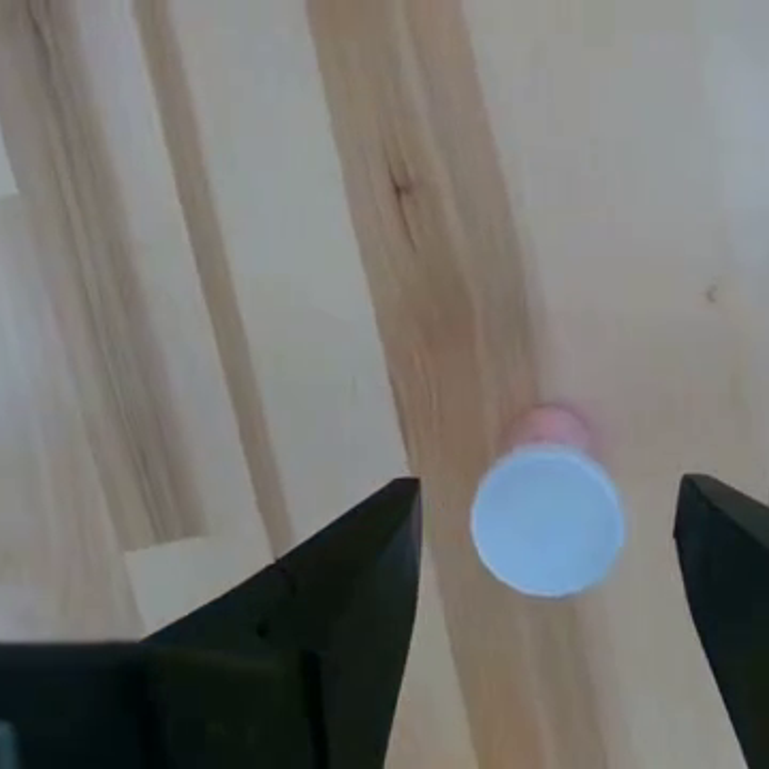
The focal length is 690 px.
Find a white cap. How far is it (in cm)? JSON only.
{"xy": [547, 522], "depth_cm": 11.7}
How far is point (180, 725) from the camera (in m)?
0.038
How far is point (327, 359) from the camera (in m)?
0.178
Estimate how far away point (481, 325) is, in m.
0.173
